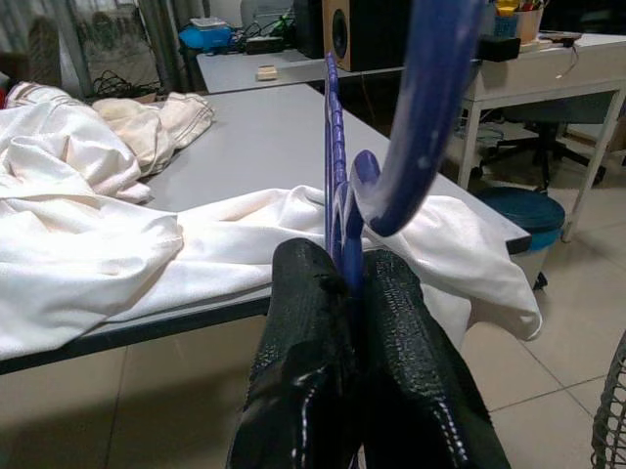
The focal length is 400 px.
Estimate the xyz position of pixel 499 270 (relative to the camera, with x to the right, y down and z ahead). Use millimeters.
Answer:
(139, 28, 290)

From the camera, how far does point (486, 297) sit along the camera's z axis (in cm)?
29.4

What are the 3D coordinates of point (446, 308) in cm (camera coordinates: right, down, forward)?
(10.3, 5.9, 30.1)

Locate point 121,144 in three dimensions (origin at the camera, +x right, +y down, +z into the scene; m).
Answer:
(-0.207, -0.096, 0.425)

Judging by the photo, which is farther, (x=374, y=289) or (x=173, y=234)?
(x=173, y=234)

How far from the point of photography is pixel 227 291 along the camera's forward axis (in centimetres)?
27.4

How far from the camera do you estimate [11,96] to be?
485 mm

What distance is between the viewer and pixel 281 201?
12.43 inches

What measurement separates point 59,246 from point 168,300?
0.288 feet

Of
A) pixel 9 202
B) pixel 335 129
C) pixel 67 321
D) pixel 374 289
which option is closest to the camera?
pixel 374 289

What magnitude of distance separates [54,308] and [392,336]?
0.855 feet

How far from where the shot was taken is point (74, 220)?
0.29m

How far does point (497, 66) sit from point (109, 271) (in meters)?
1.13

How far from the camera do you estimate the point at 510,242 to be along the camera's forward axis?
33.0cm

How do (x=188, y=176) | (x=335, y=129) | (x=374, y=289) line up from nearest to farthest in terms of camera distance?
(x=374, y=289)
(x=335, y=129)
(x=188, y=176)

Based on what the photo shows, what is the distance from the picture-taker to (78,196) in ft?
1.02

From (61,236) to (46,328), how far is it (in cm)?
6.8

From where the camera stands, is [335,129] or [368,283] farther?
[335,129]

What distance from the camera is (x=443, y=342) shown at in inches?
2.48

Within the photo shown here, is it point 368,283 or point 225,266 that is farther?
point 225,266

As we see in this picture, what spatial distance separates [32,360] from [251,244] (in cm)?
16.1

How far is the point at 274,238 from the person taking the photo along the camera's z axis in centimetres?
28.6

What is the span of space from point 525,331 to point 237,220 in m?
0.26
